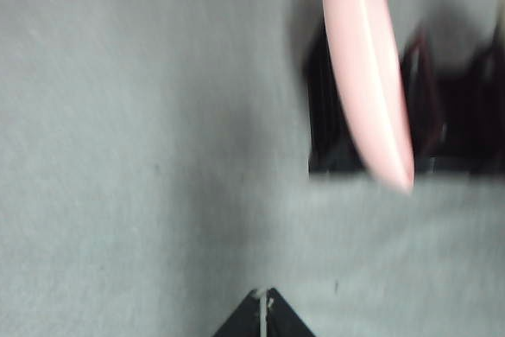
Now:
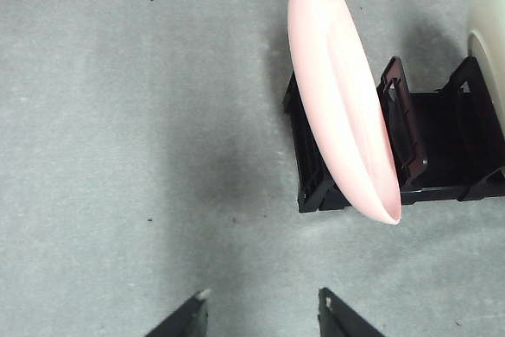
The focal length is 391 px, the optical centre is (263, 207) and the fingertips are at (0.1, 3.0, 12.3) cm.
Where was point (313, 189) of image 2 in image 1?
[326, 149]
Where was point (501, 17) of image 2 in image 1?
out of view
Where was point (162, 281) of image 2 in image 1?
[166, 229]
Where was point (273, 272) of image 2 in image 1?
[278, 230]
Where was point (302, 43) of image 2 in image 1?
out of view
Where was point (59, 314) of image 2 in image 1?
[59, 252]
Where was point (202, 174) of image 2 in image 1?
[213, 126]
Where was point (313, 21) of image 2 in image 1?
out of view
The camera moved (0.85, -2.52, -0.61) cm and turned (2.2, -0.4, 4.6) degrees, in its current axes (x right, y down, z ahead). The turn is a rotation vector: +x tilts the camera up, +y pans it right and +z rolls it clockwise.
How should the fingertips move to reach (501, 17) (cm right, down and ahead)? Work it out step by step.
Match in image 1: out of view, so can't triangulate
Depth by eye ≈ 26.7 cm
Right of the camera = (x − centre x) × depth / focal length = (501 − 263) × 26.7 / 391 = 16.3 cm
Down from the camera = (y − centre y) × depth / focal length = (17 − 207) × 26.7 / 391 = -13.0 cm
Offset = (right, down, depth) − fingertips = (16.3, -13.0, 26.7) − (0.1, 3.0, 12.3) = (16.2, -16.0, 14.4) cm
Between the fingers? no
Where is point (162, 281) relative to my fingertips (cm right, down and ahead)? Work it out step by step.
Match in image 1: (166, 229)
Lens distortion: small
Without the rotation = (166, 229) rotated by (-2.2, 0.4, -4.6) degrees = (171, 252)
Disparity in y = 252 − 281 = -29 px
Pixels from centre = 252 − 207 = 45 px
Depth = (focal length × move down − pixels from centre × move ahead) / disparity = (391 × (-2.52) − 45 × (-0.61)) / (-29) = (-985.32 − (-27.45)) / (-29) = -957.87 / (-29) = 33.0 cm
Right of the camera = (x − centre x) × depth / focal length = (162 − 263) × 33.0 / 391 = -8.5 cm
Down from the camera = (y − centre y) × depth / focal length = (281 − 207) × 33.0 / 391 = 6.2 cm
Offset = (right, down, depth) − fingertips = (-8.5, 6.2, 33.0) − (0.1, 3.0, 12.3) = (-8.6, 3.2, 20.7) cm
Between the fingers? no
